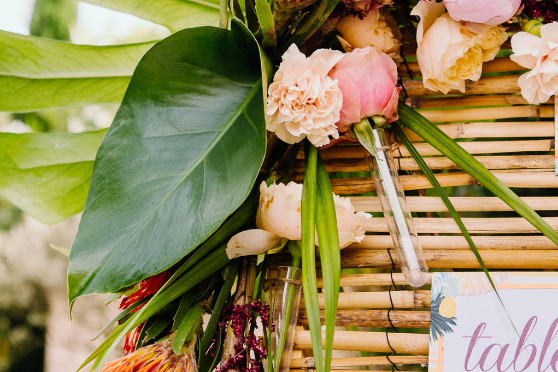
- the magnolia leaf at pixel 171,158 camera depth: 0.488 m.
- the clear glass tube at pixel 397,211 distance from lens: 0.513 m.
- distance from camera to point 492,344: 0.471 m.
